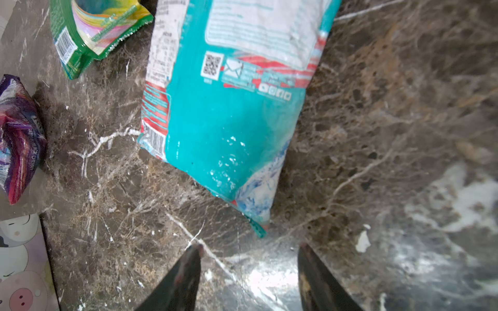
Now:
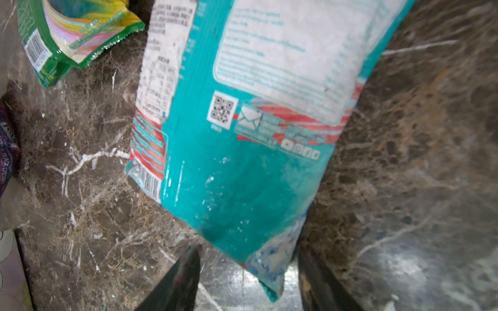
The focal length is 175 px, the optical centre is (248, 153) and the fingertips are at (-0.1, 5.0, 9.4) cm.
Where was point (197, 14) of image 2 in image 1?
out of view
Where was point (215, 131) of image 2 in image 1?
[207, 83]
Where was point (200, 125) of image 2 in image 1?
[195, 81]
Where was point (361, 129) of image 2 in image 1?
[332, 82]
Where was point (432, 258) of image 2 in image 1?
[395, 186]
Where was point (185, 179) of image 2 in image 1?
[184, 130]
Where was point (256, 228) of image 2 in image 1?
[241, 163]
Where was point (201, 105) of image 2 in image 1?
[196, 64]
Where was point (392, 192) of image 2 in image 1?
[359, 133]
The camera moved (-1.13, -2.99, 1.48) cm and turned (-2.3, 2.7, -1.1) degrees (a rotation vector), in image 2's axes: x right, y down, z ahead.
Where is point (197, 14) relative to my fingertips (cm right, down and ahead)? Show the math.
Same point in image 1: out of view, so can't triangulate
Depth by eye: about 7.7 cm
Right of the camera: about -2.3 cm
Down from the camera: about -5.8 cm
From the fingertips = (right, down, depth) - fingertips = (-2.3, -5.8, 7.7) - (-0.1, 5.0, 9.4) = (-2.2, -10.8, -1.7) cm
Would the fingertips close on that exact spot? no
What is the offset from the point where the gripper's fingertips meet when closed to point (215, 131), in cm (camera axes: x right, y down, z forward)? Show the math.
Same point in image 1: (207, 83)
Lens distortion: small
Corrected for the turn = (207, 83) rotated by (2.3, -2.7, 1.1) degrees = (199, 73)
Parallax in y = 73 - 131 = -58 px
Pixels from centre = 73 - 153 = -80 px
Depth = (focal length * move down - pixels from centre * move ahead) / parallax = (175 * (-2.99) - (-80) * 1.48) / (-58) = (-523.25 - (-118.4)) / (-58) = -404.85 / (-58) = 7.0 cm
Right of the camera = (x - centre x) * depth / focal length = (215 - 248) * 7.0 / 175 = -1.3 cm
Down from the camera = (y - centre y) * depth / focal length = (131 - 153) * 7.0 / 175 = -0.9 cm
From the fingertips = (right, down, depth) - fingertips = (-1.3, -0.9, 7.0) - (-0.1, 5.0, 9.4) = (-1.2, -5.9, -2.4) cm
Would the fingertips close on that exact spot? no
